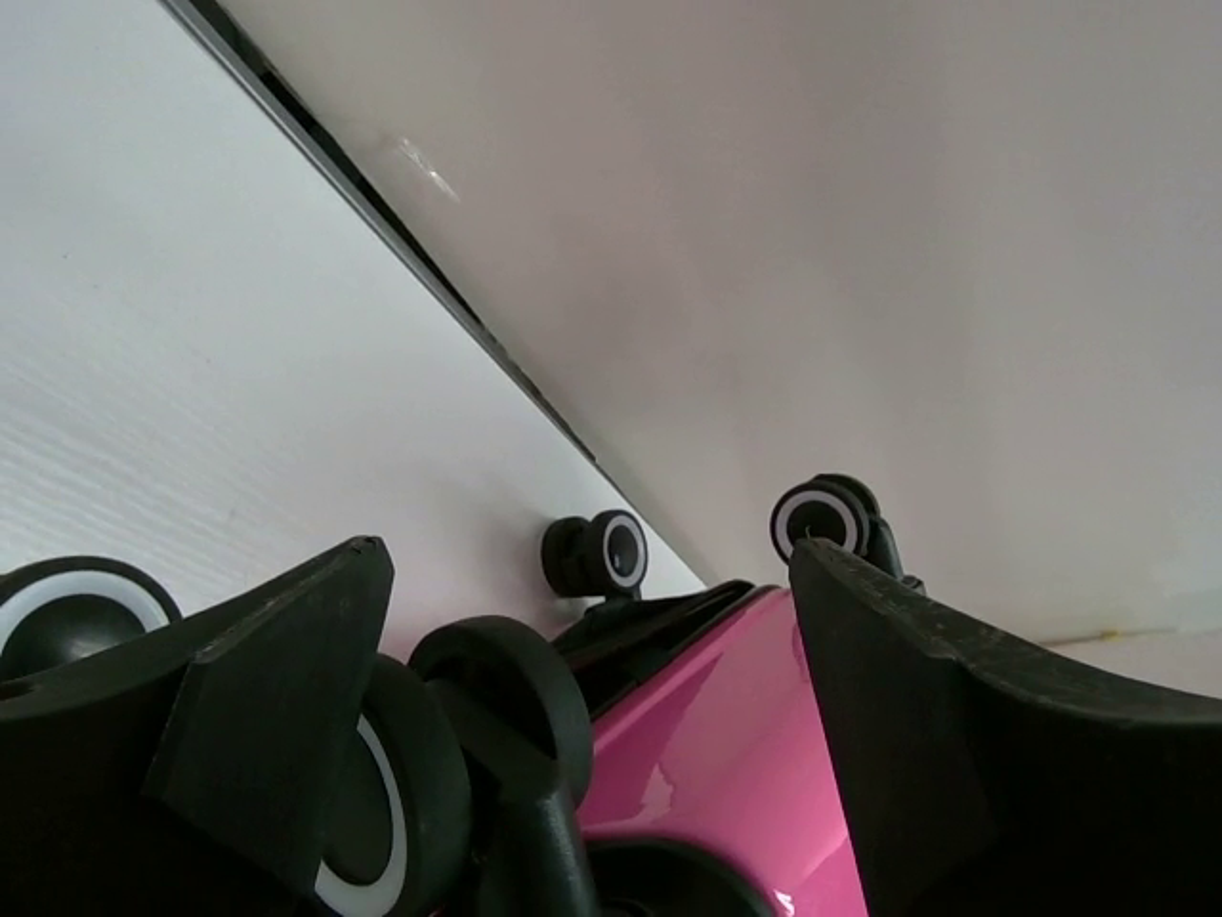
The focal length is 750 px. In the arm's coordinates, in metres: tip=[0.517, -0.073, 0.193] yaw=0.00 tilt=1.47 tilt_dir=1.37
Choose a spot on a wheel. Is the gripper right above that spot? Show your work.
Wheel: pixel (69, 610)
Where the gripper would land: (63, 645)
Offset right in the image ≈ -0.026 m
Offset up in the image ≈ -0.002 m
Image right, in the arm's axes = (cos(yaw), sin(yaw)) = (cos(0.00), sin(0.00)) = (1.000, 0.000)
Image up, in the arm's axes = (-sin(yaw), cos(yaw)) = (0.000, 1.000)
Move = offset right × image right + offset up × image up = -0.026 × (1.000, 0.000) + (-0.002) × (0.000, 1.000) = (-0.026, -0.002) m
Target = tip + move = (0.517, -0.073) + (-0.026, -0.002) = (0.491, -0.075) m
Length of the move = √((-0.026)² + (-0.002)²) = 0.026 m
Lined up (within 0.02 m)? 0.026 ≥ 0.02, so no
